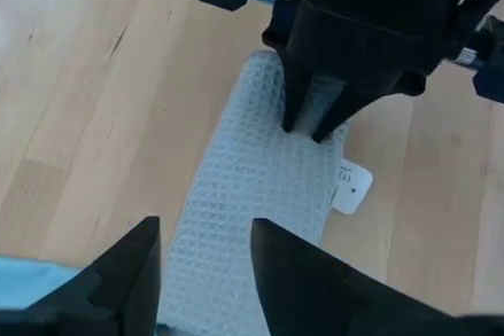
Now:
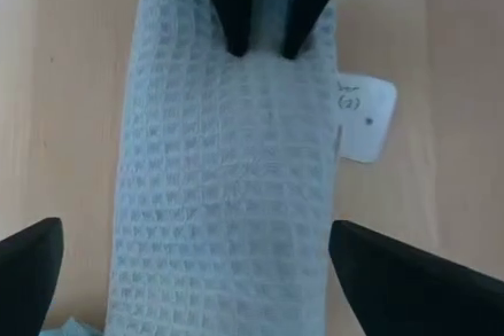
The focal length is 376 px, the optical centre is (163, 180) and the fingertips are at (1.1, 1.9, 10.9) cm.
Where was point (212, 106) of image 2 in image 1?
[268, 154]
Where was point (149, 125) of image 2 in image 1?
[228, 153]
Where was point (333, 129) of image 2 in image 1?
[333, 187]
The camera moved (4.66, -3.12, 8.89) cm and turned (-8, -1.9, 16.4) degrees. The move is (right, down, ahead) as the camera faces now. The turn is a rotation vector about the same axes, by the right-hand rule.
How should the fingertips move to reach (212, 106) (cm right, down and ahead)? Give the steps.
Match in image 1: (268, 154)
Lens distortion: small
Without the rotation = (268, 154) rotated by (8, 1.9, -16.4) degrees = (265, 69)
Parallax in x = 265 − 212 = 53 px
Pixels from centre = 265 − 163 = 102 px
Depth = (focal length × move right − pixels from centre × move ahead) ÷ parallax = (376 × 4.66 − 102 × 8.89) ÷ 53 = (1752.16 − 906.78) ÷ 53 = 845.38 ÷ 53 = 16.0 cm
Right of the camera = (x − centre x) × depth ÷ focal length = (212 − 163) × 16.0 ÷ 376 = 2.1 cm
Down from the camera = (y − centre y) × depth ÷ focal length = (106 − 180) × 16.0 ÷ 376 = -3.1 cm
Offset = (right, down, depth) − fingertips = (2.1, -3.1, 16.0) − (1.1, 1.9, 10.9) = (1.0, -5.0, 5.1) cm
Is that point where the fingertips would close? no
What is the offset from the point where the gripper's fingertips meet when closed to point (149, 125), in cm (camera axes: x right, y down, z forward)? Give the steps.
Match in image 1: (228, 153)
Lens distortion: small
Without the rotation = (228, 153) rotated by (8, 1.9, -16.4) degrees = (224, 80)
Parallax in x = 224 − 149 = 75 px
Pixels from centre = 224 − 163 = 61 px
Depth = (focal length × move right − pixels from centre × move ahead) ÷ parallax = (376 × 4.66 − 61 × 8.89) ÷ 75 = (1752.16 − 542.29) ÷ 75 = 1209.87 ÷ 75 = 16.1 cm
Right of the camera = (x − centre x) × depth ÷ focal length = (149 − 163) × 16.1 ÷ 376 = -0.6 cm
Down from the camera = (y − centre y) × depth ÷ focal length = (125 − 180) × 16.1 ÷ 376 = -2.4 cm
Offset = (right, down, depth) − fingertips = (-0.6, -2.4, 16.1) − (1.1, 1.9, 10.9) = (-1.7, -4.3, 5.2) cm
Is that point where the fingertips would close? no
